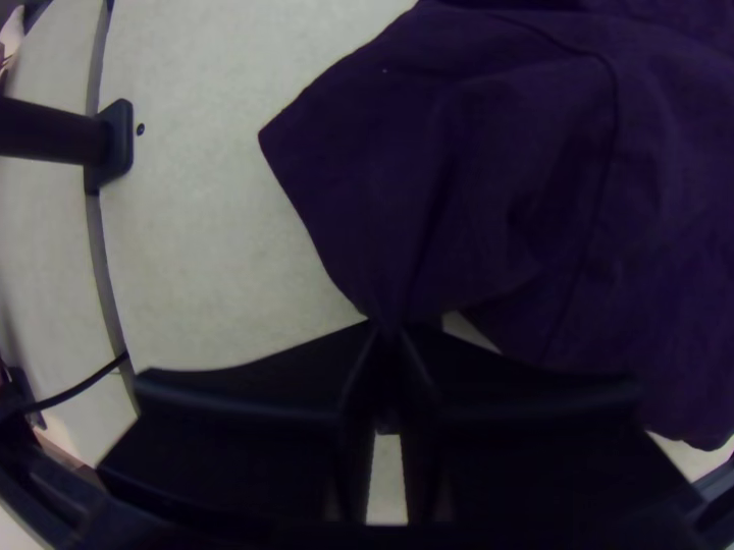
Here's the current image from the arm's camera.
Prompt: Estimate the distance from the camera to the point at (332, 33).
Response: roughly 126 mm

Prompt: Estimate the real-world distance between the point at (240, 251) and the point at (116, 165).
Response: roughly 99 mm

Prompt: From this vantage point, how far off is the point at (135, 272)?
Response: roughly 165 mm

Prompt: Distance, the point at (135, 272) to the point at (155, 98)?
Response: roughly 96 mm

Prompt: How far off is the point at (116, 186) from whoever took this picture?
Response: roughly 161 mm

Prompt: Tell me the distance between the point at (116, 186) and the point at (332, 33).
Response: roughly 147 mm

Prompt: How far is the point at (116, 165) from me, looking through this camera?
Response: roughly 154 mm

